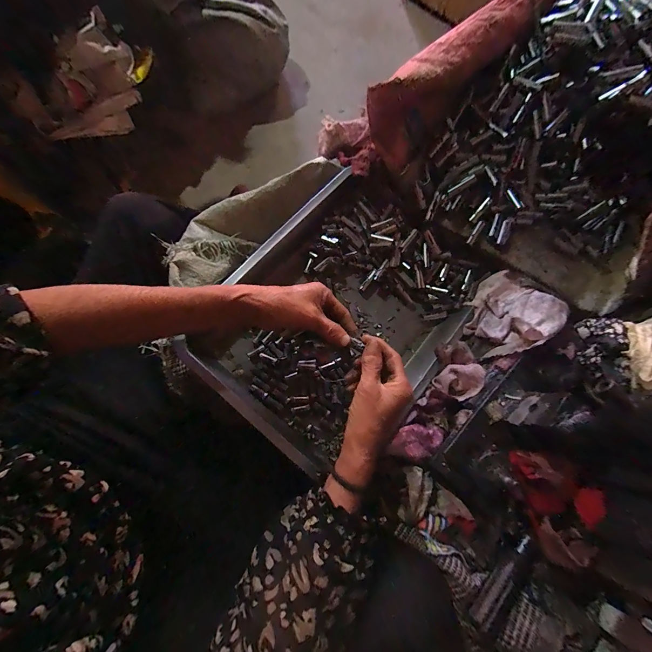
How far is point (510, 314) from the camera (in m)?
0.36
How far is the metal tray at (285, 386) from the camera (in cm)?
41.7
